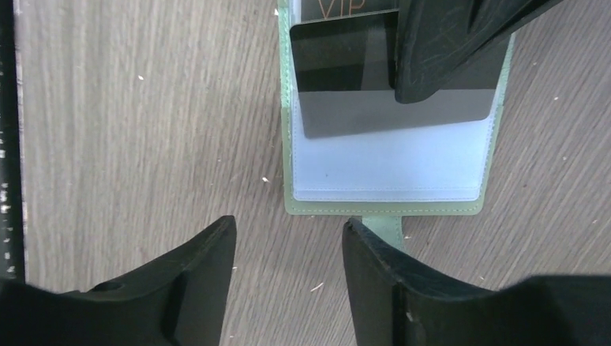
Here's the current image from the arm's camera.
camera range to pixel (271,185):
0.18 m.
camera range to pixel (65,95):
0.16 m.
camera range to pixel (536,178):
0.18 m.
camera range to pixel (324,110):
0.15 m.
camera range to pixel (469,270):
0.20 m.
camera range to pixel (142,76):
0.16 m.
